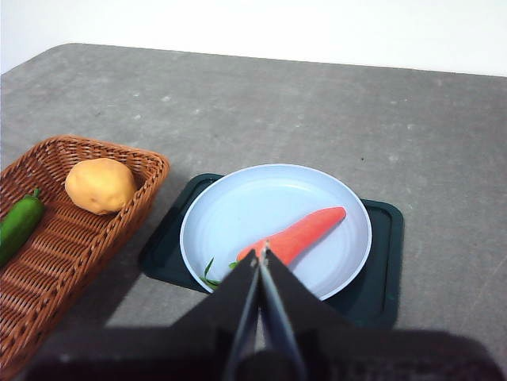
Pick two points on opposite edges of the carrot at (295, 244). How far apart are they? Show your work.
Physical span ≈ 2.9 cm
Opposite edges: (287, 228), (300, 253)
Apparent span = √((300 − 287)² + (253 − 228)²) = 28 px
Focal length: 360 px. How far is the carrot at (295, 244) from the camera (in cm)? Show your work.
Distance from the camera = focal length × physical span ÷ apparent span = 360 × 2.9 ÷ 28 = 37.3 cm
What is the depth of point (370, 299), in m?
0.33
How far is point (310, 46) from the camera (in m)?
0.70
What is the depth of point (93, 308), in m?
0.35
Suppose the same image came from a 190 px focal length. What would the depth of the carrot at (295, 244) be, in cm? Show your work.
Distance from the camera = focal length × physical span ÷ apparent span = 190 × 2.9 ÷ 28 = 19.7 cm
